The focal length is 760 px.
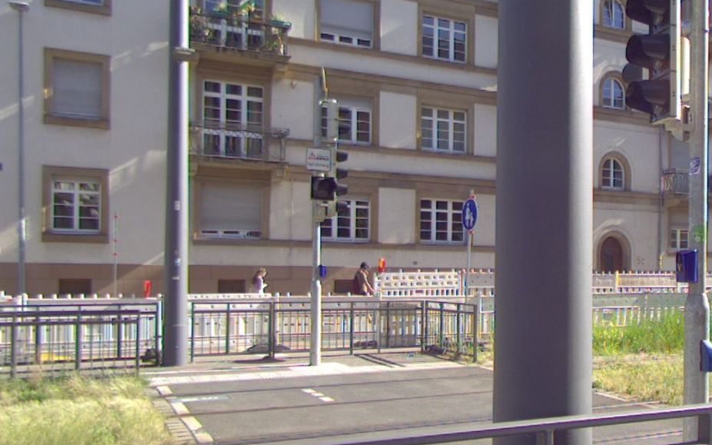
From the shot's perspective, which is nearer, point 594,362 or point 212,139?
point 594,362

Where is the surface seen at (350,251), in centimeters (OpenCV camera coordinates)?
(-13, 95, 2595)

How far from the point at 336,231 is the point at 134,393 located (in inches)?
671

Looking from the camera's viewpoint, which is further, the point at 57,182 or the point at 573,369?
the point at 57,182

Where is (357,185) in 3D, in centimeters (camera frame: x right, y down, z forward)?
(12, -118, 2618)

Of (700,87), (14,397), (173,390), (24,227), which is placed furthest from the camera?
(24,227)

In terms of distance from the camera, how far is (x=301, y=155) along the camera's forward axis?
12.6 meters

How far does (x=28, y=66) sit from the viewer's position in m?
23.3

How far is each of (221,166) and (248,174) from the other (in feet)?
2.70

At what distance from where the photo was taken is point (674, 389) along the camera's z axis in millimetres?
8964

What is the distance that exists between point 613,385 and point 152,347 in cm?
875

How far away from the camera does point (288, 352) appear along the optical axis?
13465 mm

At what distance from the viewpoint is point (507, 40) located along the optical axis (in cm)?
254

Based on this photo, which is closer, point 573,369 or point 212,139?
point 573,369

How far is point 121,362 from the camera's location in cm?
1247

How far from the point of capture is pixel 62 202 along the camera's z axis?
2820 cm

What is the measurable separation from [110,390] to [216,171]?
15560 millimetres

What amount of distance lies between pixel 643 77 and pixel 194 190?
69.6 feet

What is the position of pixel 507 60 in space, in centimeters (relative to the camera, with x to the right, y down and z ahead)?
(50, -52, 250)

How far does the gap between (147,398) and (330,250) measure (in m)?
16.8

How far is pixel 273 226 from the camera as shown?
82.6ft

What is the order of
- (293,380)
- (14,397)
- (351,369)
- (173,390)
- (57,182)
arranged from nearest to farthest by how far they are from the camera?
1. (14,397)
2. (173,390)
3. (293,380)
4. (351,369)
5. (57,182)

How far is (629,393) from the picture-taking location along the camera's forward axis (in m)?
8.59
